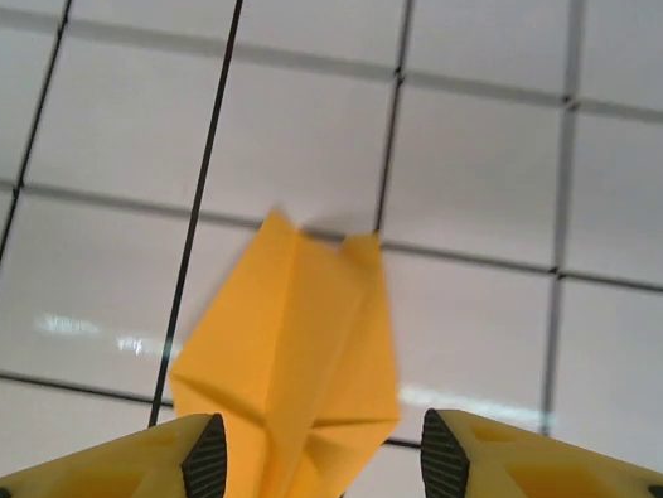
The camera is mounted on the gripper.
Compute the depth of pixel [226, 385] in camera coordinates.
25.1 centimetres

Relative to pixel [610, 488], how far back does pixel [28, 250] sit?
19.7 centimetres

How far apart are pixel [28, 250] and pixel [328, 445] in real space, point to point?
19.0 centimetres

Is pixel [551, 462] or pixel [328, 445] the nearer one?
Pixel [551, 462]

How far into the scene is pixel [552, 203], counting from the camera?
28.0 centimetres

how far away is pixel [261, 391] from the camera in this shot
25.3 centimetres

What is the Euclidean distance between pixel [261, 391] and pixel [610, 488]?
20.5 centimetres

